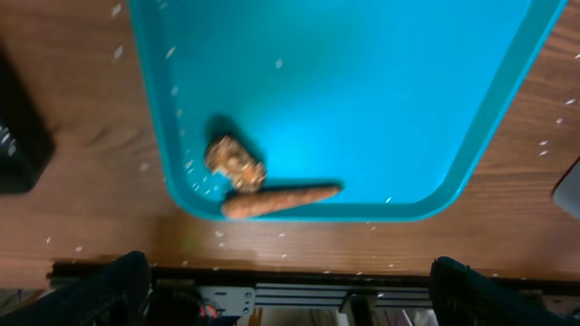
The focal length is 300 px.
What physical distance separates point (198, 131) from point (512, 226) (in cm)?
40.0

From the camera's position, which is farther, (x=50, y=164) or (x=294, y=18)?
(x=50, y=164)

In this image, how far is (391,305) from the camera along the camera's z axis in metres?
0.44

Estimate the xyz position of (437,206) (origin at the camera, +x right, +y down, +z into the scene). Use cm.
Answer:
(16.2, 4.8, 32.4)

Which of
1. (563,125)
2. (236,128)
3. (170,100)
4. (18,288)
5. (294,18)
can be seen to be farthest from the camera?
(18,288)

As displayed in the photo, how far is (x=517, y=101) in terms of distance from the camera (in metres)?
0.27

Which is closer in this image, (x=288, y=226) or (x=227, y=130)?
(x=227, y=130)

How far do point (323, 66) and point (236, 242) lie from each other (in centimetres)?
23.3

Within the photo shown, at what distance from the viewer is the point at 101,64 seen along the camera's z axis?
226 millimetres

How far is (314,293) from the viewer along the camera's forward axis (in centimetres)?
41.7

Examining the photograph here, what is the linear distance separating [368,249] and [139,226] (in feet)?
0.92

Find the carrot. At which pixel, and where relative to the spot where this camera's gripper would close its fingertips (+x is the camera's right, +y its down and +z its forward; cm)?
(282, 199), offset (-0.8, 0.2, 19.9)

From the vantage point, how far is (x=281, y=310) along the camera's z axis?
43.3cm

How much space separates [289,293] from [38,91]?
1.182 ft

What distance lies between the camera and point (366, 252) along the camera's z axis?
0.39 meters

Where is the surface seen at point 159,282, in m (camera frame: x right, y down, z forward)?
(-0.161, 0.145, 0.358)

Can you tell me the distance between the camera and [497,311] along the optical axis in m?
0.07

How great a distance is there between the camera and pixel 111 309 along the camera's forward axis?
0.08 metres
